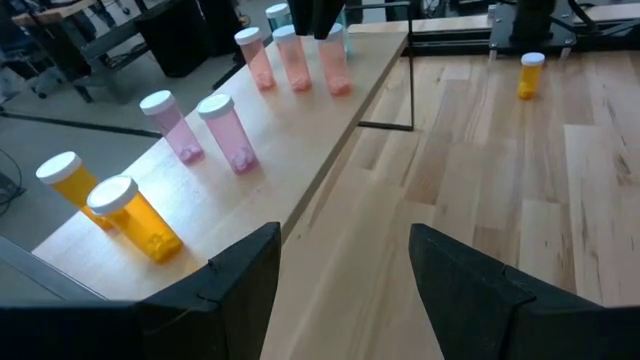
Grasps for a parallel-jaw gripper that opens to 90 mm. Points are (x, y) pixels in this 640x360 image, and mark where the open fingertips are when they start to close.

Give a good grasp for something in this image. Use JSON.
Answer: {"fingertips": [[510, 76], [548, 78]]}

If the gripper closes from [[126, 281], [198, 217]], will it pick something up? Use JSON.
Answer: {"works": false, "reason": "misses"}

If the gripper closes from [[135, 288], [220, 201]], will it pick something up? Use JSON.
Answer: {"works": false, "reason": "misses"}

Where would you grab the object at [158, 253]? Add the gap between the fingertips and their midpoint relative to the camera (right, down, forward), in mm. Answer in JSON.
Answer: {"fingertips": [[104, 251], [172, 197]], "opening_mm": 49, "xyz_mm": [-115, 26, 204]}

